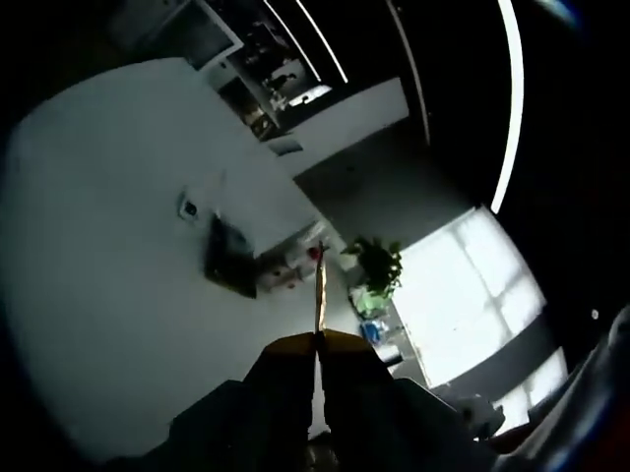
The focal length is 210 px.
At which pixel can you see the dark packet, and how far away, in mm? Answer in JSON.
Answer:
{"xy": [228, 258], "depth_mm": 354}

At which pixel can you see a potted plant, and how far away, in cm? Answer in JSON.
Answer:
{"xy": [376, 267], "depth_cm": 110.8}

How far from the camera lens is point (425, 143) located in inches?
121.07

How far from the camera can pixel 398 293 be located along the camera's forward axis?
2.37 m

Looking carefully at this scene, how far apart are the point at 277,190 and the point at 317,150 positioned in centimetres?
235.5

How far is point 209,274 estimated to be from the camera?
0.29 meters

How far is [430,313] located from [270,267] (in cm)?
235.1

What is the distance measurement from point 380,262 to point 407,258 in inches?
64.23

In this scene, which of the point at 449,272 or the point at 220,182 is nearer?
the point at 220,182

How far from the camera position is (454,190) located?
8.478 ft

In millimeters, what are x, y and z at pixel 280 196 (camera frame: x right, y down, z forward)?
(-159, -163, 838)

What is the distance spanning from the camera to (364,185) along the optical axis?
10.667 feet

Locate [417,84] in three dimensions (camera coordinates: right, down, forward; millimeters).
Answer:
(1372, -2103, 2077)

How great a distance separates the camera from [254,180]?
2.179ft

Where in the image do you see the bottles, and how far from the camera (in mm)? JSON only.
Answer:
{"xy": [295, 267], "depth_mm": 397}

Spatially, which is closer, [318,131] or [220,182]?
[220,182]

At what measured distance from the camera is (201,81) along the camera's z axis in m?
0.59

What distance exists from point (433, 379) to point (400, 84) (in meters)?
3.85

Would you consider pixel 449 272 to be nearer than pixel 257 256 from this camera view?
No

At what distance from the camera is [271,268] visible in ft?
1.25
